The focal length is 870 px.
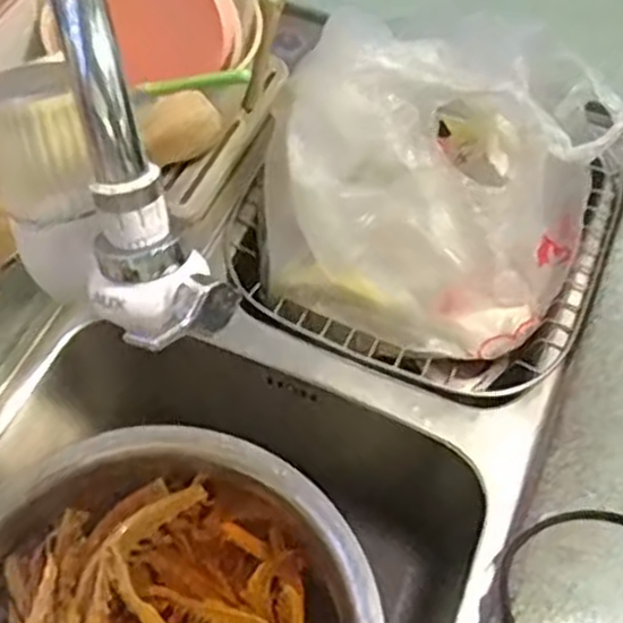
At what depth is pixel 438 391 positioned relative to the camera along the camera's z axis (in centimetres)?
65.8

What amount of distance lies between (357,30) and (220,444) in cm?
31.3

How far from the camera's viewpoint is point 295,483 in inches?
24.20

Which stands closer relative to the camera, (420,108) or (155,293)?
(155,293)

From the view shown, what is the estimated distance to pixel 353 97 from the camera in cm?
63.8

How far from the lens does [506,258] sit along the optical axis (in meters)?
0.656

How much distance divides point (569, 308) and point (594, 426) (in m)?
0.127

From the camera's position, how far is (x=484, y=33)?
2.330 ft

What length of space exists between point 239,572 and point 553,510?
0.767 ft

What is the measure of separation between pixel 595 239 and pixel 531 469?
23.9 centimetres

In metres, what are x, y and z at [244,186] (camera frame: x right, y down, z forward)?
(-0.058, -0.107, 0.746)

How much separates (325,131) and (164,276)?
300 mm

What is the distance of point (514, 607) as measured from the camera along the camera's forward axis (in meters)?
0.551

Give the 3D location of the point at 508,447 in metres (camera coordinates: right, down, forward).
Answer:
(0.142, 0.099, 0.625)

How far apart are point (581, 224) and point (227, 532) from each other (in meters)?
0.383

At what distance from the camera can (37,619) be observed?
0.584 metres

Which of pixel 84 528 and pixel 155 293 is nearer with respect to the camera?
pixel 155 293

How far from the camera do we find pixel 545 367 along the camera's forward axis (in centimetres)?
66.5

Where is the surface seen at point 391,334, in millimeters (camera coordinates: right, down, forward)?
(63, 19, 691)

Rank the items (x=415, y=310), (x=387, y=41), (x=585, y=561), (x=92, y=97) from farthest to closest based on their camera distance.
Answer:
(x=415, y=310) → (x=387, y=41) → (x=585, y=561) → (x=92, y=97)

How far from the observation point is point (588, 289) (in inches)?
28.66

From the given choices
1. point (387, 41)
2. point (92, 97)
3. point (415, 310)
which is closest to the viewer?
point (92, 97)

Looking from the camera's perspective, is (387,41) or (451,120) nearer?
(387,41)
